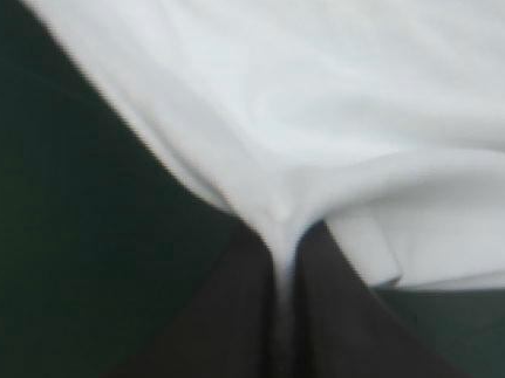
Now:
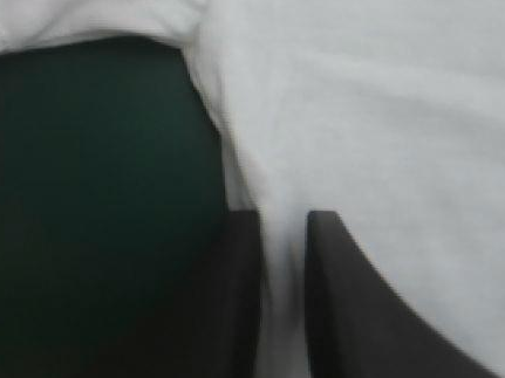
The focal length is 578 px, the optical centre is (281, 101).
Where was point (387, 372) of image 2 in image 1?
on the gripper
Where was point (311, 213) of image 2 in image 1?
moved
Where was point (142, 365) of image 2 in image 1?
on the gripper
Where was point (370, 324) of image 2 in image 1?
on the gripper
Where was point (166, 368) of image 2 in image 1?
on the gripper
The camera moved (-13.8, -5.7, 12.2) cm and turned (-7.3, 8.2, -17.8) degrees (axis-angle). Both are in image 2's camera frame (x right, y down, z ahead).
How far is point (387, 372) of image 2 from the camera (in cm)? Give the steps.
In image 1: it moves with the camera, so can't triangulate
Depth ~ 6.5 cm
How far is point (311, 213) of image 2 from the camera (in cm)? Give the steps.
In image 1: it moved, so can't triangulate
Depth ~ 11.5 cm
